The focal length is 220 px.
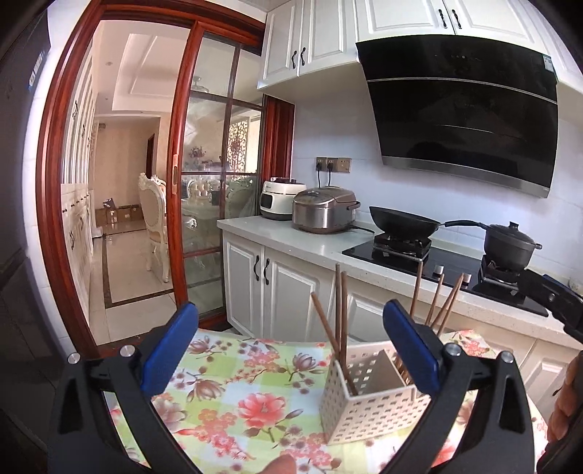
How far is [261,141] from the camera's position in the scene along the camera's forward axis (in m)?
1.51

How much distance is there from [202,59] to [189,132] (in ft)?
1.70

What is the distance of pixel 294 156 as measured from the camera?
1565mm

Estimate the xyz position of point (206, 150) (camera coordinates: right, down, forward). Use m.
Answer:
(-0.522, -0.554, 1.257)

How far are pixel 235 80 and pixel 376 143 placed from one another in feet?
3.37

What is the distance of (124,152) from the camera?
399.2 cm

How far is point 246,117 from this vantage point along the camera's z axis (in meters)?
1.39

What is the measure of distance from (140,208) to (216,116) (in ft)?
15.27

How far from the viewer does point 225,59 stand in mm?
1106

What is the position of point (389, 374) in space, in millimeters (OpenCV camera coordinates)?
(128, 174, 232)

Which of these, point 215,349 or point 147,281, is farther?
point 147,281

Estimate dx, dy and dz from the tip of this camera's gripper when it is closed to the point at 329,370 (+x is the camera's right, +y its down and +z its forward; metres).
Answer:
(0.051, 0.137, 0.126)

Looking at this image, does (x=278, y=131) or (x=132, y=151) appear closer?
(x=278, y=131)

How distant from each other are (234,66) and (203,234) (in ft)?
3.89

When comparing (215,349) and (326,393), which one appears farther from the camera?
(215,349)

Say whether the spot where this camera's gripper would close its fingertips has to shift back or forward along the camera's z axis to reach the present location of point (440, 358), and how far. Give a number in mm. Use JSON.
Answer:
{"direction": "back", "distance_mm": 67}

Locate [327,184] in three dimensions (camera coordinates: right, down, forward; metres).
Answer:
(0.239, -0.354, 1.408)

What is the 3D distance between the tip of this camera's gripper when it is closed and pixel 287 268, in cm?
81.2

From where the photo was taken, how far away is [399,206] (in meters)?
1.10

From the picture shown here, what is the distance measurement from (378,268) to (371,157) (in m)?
0.78

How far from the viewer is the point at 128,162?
13.739ft

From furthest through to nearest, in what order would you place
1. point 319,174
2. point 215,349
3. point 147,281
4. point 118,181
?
point 118,181
point 147,281
point 319,174
point 215,349

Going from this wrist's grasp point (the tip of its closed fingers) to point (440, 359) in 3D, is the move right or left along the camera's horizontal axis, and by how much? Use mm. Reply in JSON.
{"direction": "right", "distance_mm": 58}

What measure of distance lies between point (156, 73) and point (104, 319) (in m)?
3.49

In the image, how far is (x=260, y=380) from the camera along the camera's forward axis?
35.0 cm

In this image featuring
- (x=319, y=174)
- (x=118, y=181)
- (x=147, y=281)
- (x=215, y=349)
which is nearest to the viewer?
(x=215, y=349)

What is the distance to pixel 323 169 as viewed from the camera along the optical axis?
55.51 inches
